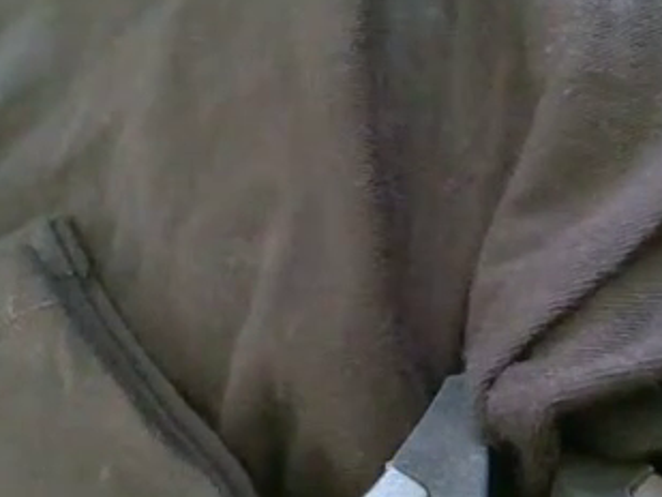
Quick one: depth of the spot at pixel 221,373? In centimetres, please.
The camera is 15.5 cm from the spot at pixel 221,373.
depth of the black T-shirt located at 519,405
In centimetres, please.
Looks like 8.5 cm.
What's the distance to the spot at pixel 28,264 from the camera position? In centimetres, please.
It's roughly 18.6 cm from the lens.
